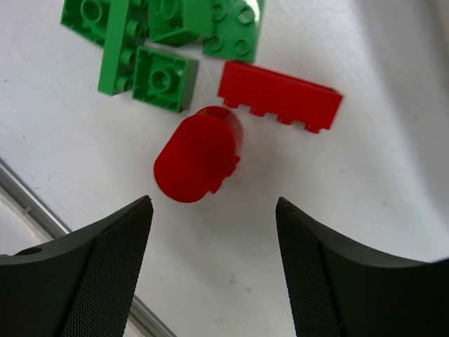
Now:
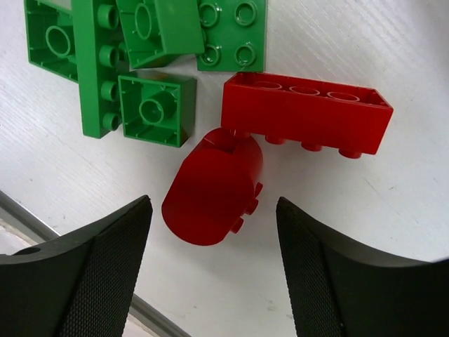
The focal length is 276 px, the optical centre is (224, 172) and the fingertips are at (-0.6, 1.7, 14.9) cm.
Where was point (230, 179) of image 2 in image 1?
[217, 142]
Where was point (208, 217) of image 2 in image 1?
[193, 176]
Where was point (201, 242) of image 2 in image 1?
[183, 199]
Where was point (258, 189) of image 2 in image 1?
[236, 160]
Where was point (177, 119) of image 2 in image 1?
[181, 90]
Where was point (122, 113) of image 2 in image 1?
[134, 78]
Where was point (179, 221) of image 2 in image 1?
[168, 178]
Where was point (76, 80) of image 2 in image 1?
[101, 43]
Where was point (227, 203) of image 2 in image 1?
[212, 164]
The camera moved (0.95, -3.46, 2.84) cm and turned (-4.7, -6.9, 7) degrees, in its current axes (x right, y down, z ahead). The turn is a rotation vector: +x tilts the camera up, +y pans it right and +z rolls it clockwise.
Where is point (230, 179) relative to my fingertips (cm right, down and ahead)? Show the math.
Match in image 1: (217, 142)
Lens distortion: small
Without the rotation = (217, 142) rotated by (4.7, 6.9, -7) degrees = (245, 118)
Parallax in y = 118 - 179 = -61 px
Pixels from centre = 118 - 172 = -54 px
Depth = (focal length * move down - pixels from centre * move ahead) / parallax = (276 * (-3.46) - (-54) * 2.84) / (-61) = (-954.96 - (-153.36)) / (-61) = -801.6 / (-61) = 13.1 cm
Right of the camera = (x - centre x) * depth / focal length = (230 - 224) * 13.1 / 276 = 0.3 cm
Down from the camera = (y - centre y) * depth / focal length = (179 - 172) * 13.1 / 276 = 0.3 cm
From the fingertips = (right, down, depth) - fingertips = (0.3, 0.3, 13.1) - (-0.6, 1.7, 14.9) = (0.9, -1.4, -1.8) cm
Between the fingers? no
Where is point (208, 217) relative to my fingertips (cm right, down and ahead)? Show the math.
Match in image 1: (193, 176)
Lens distortion: small
Without the rotation = (193, 176) rotated by (4.7, 6.9, -7) degrees = (226, 155)
Parallax in y = 155 - 217 = -62 px
Pixels from centre = 155 - 172 = -17 px
Depth = (focal length * move down - pixels from centre * move ahead) / parallax = (276 * (-3.46) - (-17) * 2.84) / (-62) = (-954.96 - (-48.28)) / (-62) = -906.68 / (-62) = 14.6 cm
Right of the camera = (x - centre x) * depth / focal length = (208 - 224) * 14.6 / 276 = -0.8 cm
Down from the camera = (y - centre y) * depth / focal length = (217 - 172) * 14.6 / 276 = 2.4 cm
From the fingertips = (right, down, depth) - fingertips = (-0.8, 2.4, 14.6) - (-0.6, 1.7, 14.9) = (-0.2, 0.7, -0.3) cm
Between the fingers? yes
